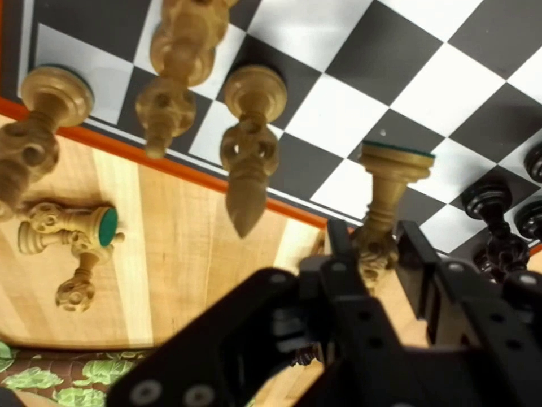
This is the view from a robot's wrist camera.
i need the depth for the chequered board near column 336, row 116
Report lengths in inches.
Relative to the camera, the chequered board near column 336, row 116 sits at a depth of 8 in.
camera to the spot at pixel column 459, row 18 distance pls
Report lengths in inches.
Along the camera's viewing axis, the spot at pixel column 459, row 18 is 7 in out.
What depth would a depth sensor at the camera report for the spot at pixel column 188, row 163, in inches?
The spot at pixel column 188, row 163 lies at roughly 10 in from the camera.
